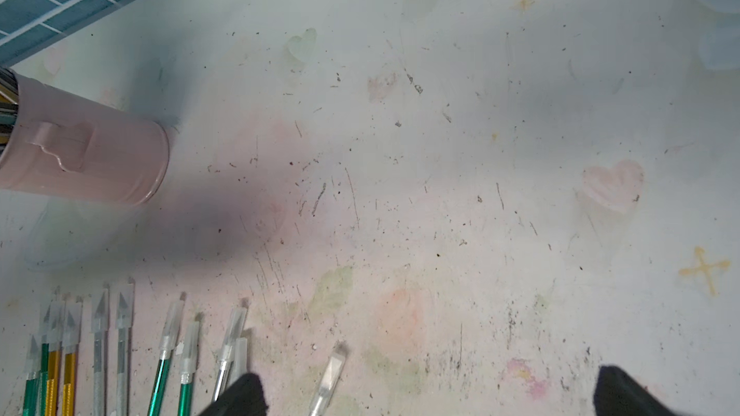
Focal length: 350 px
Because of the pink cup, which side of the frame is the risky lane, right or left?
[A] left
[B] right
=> [A] left
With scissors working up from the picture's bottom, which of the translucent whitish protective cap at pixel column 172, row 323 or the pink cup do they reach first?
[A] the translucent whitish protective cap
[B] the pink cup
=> [A] the translucent whitish protective cap
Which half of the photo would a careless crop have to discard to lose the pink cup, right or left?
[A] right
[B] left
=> [B] left
